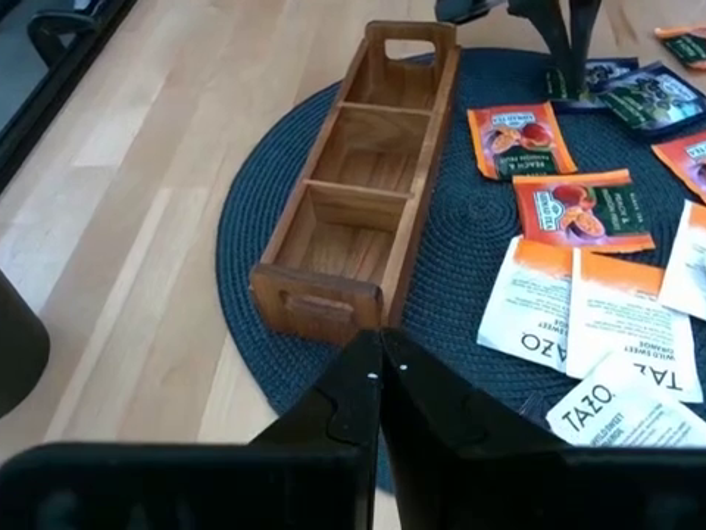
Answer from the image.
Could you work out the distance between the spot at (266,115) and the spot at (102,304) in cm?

20.8cm

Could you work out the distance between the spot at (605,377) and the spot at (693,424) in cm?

4.3cm

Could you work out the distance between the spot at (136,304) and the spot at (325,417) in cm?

28.7cm

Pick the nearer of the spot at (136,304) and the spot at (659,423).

the spot at (659,423)

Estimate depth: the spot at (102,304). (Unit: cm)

31.6cm

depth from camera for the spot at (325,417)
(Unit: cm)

6.5cm

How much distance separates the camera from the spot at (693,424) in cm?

23.6cm

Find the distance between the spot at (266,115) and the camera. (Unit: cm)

41.5cm

